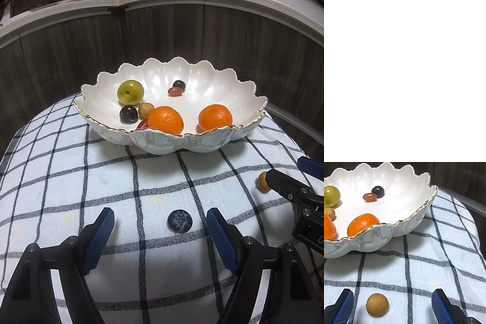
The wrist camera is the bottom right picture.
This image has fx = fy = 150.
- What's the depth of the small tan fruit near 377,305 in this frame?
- About 5.3 inches.
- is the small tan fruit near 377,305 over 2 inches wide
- No.
